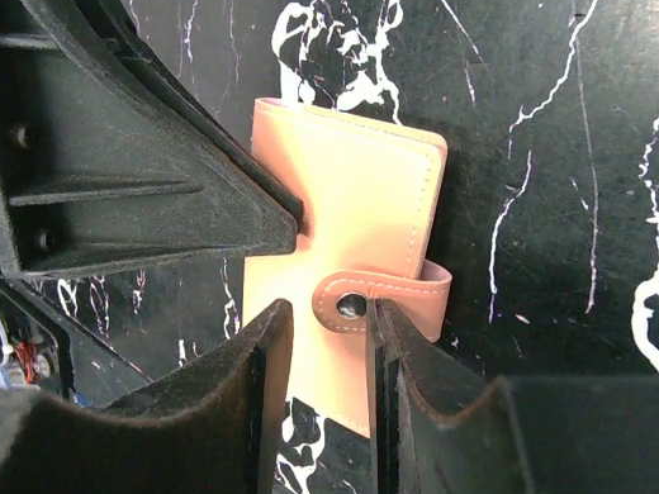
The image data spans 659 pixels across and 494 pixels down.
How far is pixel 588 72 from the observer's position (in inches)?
4.81

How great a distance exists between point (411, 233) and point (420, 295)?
2.0 centimetres

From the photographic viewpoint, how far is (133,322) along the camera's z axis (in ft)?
1.004

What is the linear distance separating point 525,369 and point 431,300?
3.6 cm

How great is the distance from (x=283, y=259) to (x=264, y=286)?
0.016 meters

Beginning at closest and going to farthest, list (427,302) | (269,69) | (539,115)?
(539,115) < (427,302) < (269,69)

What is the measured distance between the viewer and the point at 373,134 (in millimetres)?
147

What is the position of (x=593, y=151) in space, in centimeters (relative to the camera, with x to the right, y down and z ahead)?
(6.9, -2.5, 12.6)

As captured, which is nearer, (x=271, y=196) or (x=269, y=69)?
(x=271, y=196)

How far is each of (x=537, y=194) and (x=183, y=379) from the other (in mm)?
106

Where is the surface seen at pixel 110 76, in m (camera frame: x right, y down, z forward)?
(-0.055, -0.043, 0.128)

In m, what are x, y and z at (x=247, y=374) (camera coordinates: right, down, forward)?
(-0.015, 0.023, 0.091)

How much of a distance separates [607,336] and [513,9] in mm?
93

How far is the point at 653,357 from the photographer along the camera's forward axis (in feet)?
0.418

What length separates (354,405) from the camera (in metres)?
0.174

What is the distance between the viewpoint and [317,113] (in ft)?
0.534

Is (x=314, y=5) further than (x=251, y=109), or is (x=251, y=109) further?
(x=251, y=109)

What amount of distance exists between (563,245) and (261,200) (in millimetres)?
89

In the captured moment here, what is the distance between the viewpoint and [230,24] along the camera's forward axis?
0.198 m

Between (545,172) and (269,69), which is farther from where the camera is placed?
(269,69)

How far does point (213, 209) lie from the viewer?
0.154m

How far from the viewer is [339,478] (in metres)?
0.219

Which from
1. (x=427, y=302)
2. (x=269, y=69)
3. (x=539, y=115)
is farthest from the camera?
(x=269, y=69)
